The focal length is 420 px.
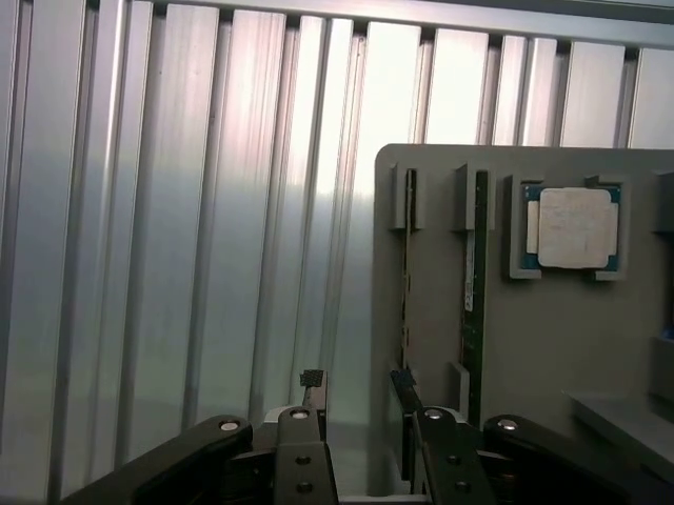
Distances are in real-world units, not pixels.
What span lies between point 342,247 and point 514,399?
0.132m

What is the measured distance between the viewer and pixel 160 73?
24.6 centimetres

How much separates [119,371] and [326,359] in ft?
0.411

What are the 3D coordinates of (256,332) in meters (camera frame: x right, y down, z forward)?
(-0.047, 0.044, 0.246)

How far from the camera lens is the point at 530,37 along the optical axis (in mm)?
242

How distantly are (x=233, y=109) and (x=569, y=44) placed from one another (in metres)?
0.202

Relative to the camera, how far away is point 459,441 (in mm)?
93

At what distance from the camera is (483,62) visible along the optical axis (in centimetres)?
24.2

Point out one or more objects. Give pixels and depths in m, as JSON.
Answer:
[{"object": "ram", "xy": [407, 276], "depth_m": 0.226}, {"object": "grey holder", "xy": [437, 317], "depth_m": 0.237}, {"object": "square silver CPU", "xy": [574, 227], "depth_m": 0.223}]

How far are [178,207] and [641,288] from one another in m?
0.273

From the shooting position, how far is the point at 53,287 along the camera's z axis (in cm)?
24.8

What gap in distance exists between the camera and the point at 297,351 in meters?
0.245

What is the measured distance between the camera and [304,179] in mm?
244

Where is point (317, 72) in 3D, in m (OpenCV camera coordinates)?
(-0.011, -0.110, 0.244)

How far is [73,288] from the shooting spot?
24.8cm
